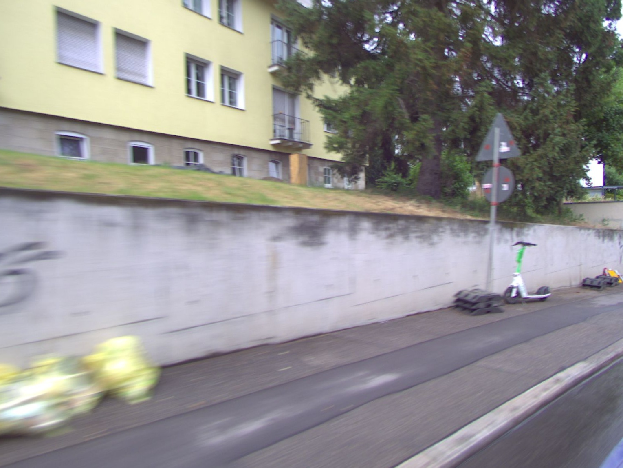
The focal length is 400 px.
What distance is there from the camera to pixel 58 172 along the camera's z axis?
16.3 feet

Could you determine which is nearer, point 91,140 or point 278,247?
point 278,247

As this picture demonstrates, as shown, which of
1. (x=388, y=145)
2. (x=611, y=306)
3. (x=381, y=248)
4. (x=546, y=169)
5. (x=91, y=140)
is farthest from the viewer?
(x=388, y=145)

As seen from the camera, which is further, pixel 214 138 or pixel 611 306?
pixel 214 138

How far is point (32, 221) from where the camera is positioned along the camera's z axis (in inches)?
123

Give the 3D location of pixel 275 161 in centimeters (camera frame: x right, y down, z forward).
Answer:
(-157, -306, 1770)

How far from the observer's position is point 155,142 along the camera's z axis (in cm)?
1280

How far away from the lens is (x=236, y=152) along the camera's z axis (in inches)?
611

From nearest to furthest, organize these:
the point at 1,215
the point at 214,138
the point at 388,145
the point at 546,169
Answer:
1. the point at 1,215
2. the point at 546,169
3. the point at 214,138
4. the point at 388,145

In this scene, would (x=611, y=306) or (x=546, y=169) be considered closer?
(x=611, y=306)

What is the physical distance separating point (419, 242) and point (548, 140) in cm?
524

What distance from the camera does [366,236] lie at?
18.1ft

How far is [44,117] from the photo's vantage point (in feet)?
34.0

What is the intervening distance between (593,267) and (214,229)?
1111cm

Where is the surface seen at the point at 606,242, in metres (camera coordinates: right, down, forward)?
(8.48, 0.23, 11.51)

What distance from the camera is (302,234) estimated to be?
4.80m

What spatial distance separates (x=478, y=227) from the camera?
7372 millimetres

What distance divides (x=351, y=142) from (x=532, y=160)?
416 centimetres

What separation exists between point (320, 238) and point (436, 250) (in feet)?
8.27

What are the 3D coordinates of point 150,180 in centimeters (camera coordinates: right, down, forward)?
(-226, -72, 569)

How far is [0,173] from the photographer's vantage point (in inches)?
177

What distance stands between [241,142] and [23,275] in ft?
42.4

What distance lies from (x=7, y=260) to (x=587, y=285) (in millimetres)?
11573
